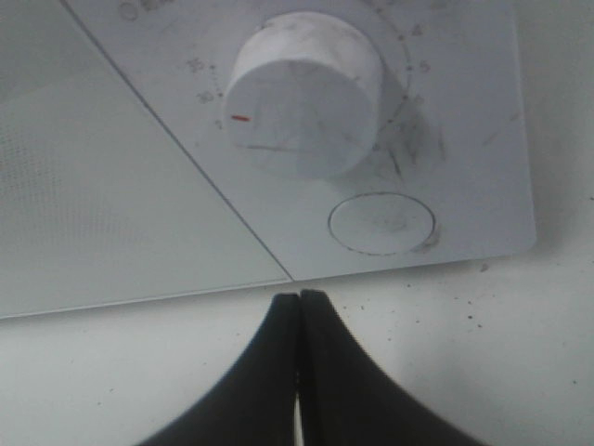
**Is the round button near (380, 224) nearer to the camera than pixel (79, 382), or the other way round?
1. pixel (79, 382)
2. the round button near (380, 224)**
2.

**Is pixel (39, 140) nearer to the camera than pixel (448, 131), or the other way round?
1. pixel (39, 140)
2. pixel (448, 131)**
2.

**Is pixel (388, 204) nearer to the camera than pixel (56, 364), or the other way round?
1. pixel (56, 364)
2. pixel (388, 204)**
2.

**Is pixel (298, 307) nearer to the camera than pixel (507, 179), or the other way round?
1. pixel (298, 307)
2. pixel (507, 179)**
1.

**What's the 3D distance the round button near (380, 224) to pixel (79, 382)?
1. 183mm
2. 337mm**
1.

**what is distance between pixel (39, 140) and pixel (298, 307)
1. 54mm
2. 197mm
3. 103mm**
3.

